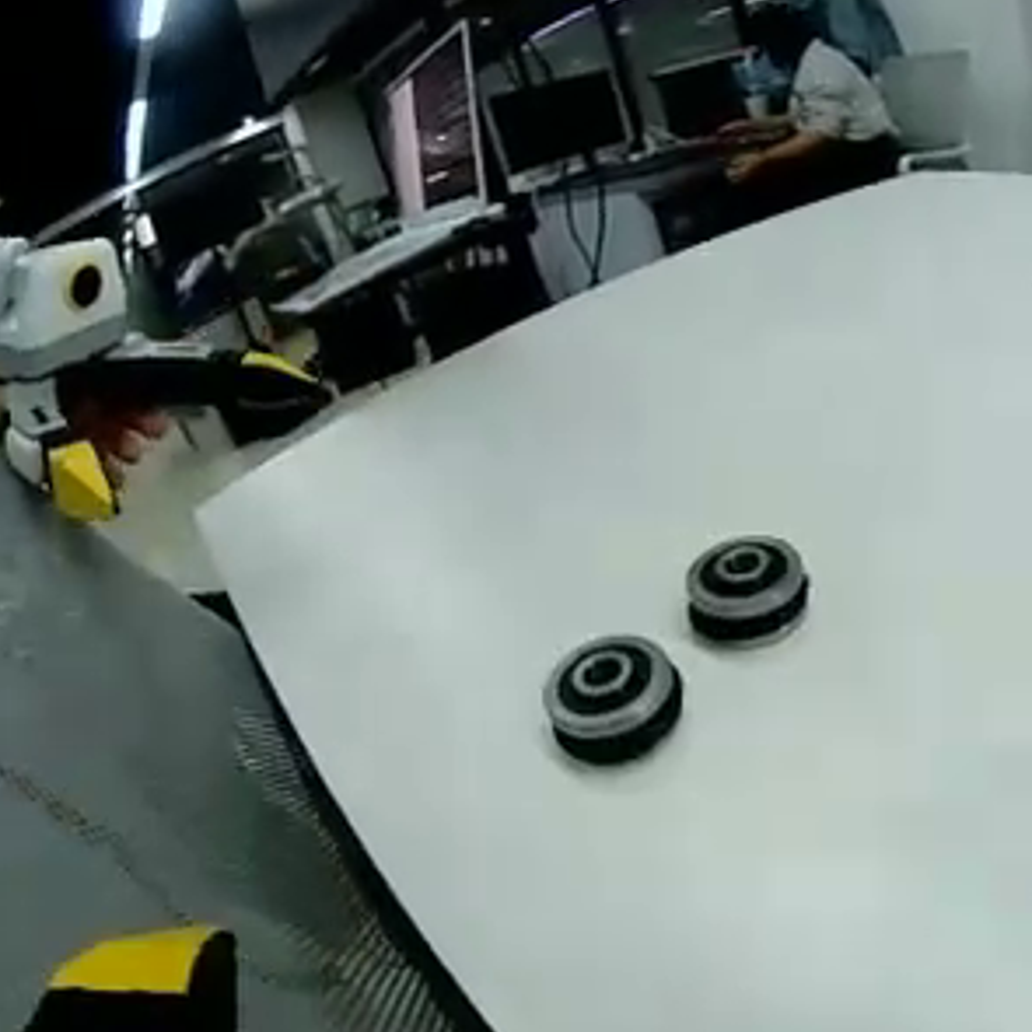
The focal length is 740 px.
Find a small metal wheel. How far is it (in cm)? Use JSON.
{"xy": [617, 690], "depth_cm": 22.8}
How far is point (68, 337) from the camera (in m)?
0.281
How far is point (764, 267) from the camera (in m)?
0.673
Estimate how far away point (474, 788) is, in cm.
23.7
